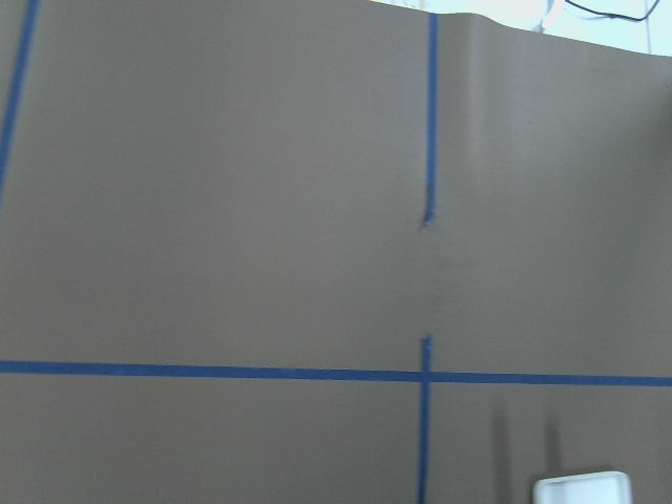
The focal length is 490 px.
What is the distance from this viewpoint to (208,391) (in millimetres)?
437

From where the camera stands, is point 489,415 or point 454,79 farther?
point 454,79

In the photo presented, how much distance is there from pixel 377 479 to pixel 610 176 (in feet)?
1.401

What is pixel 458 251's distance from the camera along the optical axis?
1.679 ft

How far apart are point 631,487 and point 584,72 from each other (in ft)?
1.545

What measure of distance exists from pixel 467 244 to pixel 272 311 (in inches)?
8.51

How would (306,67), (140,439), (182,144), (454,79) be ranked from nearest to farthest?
(140,439) → (182,144) → (306,67) → (454,79)

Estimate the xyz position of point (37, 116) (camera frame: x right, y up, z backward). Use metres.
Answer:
(-0.270, 0.126, -0.440)

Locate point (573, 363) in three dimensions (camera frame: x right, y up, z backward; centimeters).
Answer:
(25.4, -11.6, -52.2)

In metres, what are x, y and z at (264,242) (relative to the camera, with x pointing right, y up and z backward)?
(-0.069, 0.012, -0.468)

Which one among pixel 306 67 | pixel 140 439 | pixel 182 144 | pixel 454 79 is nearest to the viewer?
pixel 140 439

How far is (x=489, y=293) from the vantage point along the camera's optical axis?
1.681ft

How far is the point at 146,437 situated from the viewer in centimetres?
42.0

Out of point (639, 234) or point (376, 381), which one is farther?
point (639, 234)

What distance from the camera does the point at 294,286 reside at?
46.8cm

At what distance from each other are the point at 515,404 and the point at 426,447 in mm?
104

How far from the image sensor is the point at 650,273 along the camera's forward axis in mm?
561

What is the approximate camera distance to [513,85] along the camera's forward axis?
559 mm

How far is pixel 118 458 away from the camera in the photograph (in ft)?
1.353

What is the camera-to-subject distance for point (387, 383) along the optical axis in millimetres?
474

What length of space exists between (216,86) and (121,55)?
9.2 centimetres

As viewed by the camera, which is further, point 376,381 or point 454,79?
point 454,79

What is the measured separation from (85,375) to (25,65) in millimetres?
286
